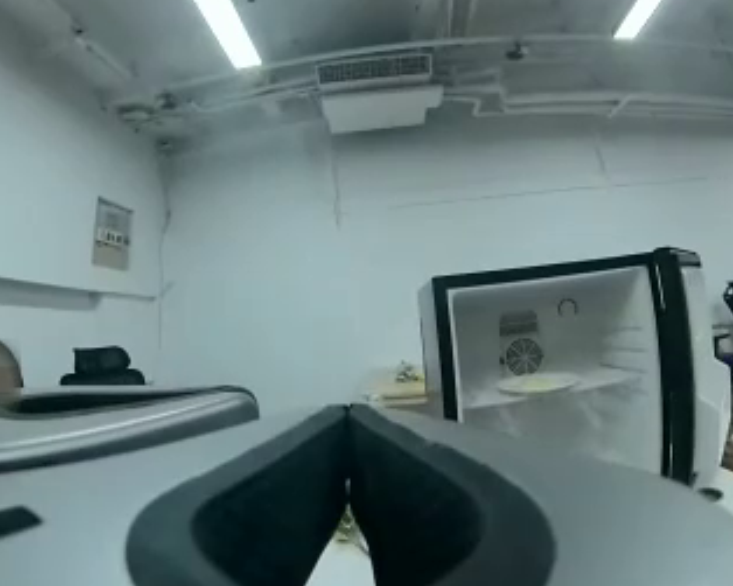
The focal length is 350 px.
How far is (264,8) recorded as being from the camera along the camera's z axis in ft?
6.27

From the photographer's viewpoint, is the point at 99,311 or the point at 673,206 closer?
the point at 99,311

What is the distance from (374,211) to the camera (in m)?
2.89

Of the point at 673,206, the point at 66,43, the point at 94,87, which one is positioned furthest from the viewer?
the point at 673,206

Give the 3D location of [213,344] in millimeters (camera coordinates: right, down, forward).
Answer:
(-1290, 460, 2859)

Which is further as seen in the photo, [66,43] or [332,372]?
[332,372]

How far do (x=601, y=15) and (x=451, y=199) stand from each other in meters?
2.22

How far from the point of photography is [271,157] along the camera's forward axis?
2.96m

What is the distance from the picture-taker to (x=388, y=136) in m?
2.92

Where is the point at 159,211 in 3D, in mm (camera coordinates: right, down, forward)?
(-1926, -718, 2905)

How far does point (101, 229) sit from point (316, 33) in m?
2.24

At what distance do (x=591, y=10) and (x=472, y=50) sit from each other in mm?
1221

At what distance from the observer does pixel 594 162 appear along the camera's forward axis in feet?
9.02

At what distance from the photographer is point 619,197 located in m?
2.71

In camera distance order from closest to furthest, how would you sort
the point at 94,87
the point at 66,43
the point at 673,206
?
the point at 66,43, the point at 94,87, the point at 673,206

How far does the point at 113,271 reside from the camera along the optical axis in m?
2.35

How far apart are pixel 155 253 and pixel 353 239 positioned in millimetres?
1800

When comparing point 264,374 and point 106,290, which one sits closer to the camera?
point 106,290

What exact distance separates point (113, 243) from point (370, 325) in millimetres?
2130

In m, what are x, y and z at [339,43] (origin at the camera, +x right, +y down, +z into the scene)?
(-0.202, -1.979, 2.362)

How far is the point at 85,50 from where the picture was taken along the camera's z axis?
159.0 centimetres

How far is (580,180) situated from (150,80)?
3698 millimetres

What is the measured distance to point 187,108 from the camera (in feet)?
7.58
